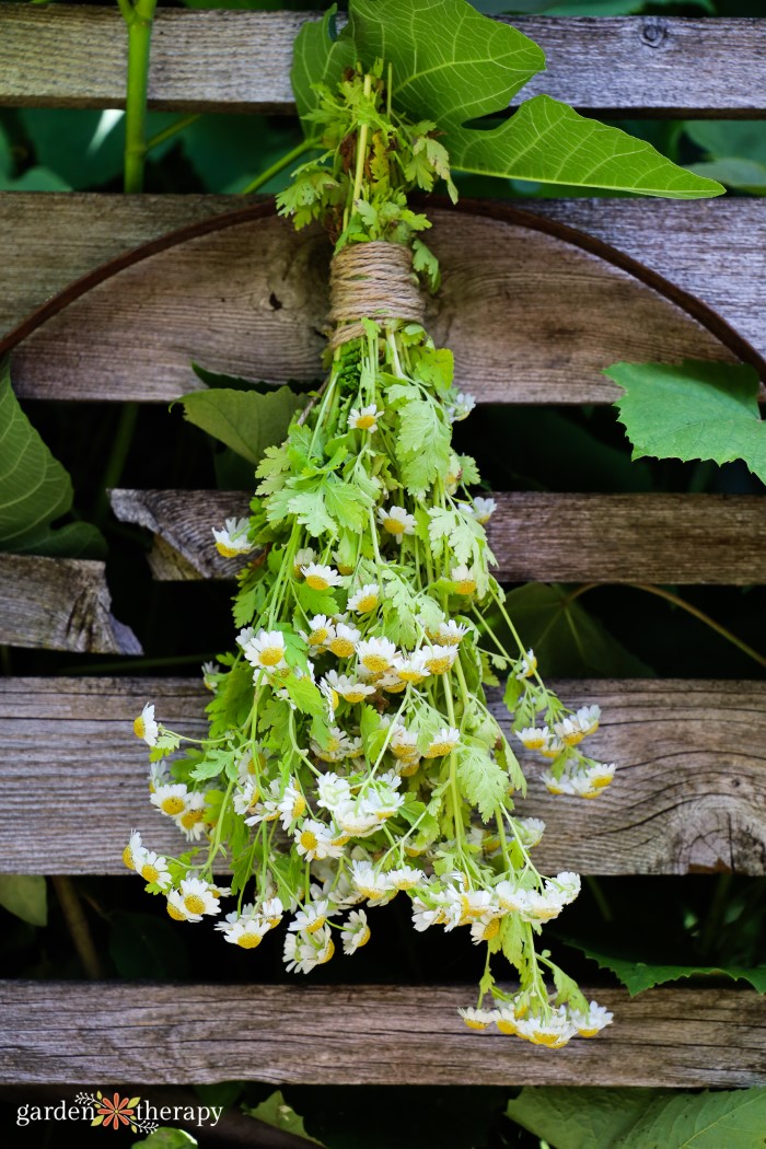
- width of the twine wrap? Reply in plain English.
- I'd estimate 4.1 centimetres.
- Find the distance between the serrated leaf at <244, 417> and the camera. Reply in plain English.
- Somewhere near 65.2 centimetres.
- For my lab report, what is the width of the bundle of feverfew flowers? Reply in plain English.
- 17.9 centimetres wide.
- Depth estimate for the green stem at <278, 165>, please. Reply in plain English.
- Maybe 68.3 centimetres.
